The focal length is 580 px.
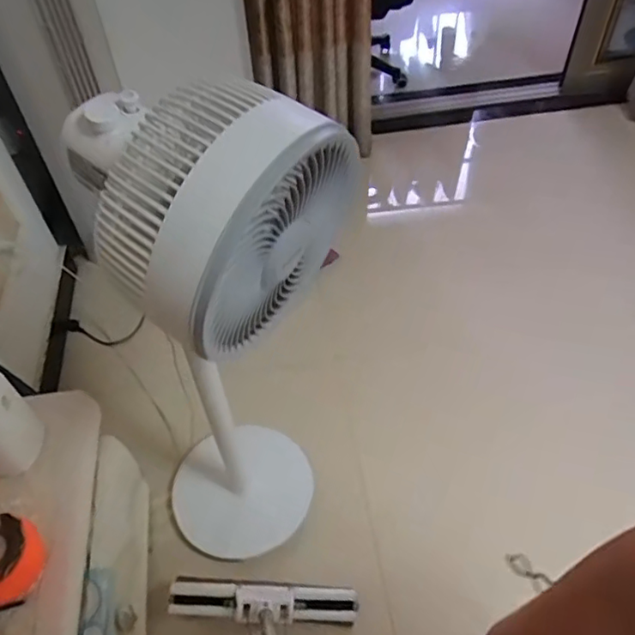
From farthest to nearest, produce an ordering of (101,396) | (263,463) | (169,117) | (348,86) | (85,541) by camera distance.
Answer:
(348,86) > (101,396) > (263,463) > (85,541) > (169,117)

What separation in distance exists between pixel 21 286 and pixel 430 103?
5.729 feet

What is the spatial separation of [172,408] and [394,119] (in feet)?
4.85

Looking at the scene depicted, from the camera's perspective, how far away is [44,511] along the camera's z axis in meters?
0.83

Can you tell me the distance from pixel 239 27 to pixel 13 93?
58.5 centimetres

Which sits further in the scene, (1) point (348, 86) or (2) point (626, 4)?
(2) point (626, 4)

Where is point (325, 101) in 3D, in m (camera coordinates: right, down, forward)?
(0.028, -0.731, 1.962)

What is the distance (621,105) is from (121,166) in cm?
228.6

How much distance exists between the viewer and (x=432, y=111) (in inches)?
92.67

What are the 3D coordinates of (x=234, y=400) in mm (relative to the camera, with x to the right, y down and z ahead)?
(-219, 219, 1534)

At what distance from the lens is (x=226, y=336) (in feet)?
1.82

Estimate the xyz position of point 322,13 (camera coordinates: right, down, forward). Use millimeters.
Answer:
(14, -880, 1676)

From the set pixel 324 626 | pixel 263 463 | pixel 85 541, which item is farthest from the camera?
pixel 263 463

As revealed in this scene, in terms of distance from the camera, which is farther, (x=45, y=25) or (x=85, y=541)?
(x=45, y=25)

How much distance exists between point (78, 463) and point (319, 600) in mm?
507

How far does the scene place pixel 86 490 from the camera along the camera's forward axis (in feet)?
2.98

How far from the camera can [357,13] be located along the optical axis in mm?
1675

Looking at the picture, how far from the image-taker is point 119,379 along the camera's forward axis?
1.43 meters

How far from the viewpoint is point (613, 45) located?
245.0 cm

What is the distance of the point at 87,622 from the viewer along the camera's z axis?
813 millimetres

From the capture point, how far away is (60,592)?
2.587 ft

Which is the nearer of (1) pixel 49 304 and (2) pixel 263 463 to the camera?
(2) pixel 263 463

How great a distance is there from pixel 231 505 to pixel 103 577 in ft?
1.41
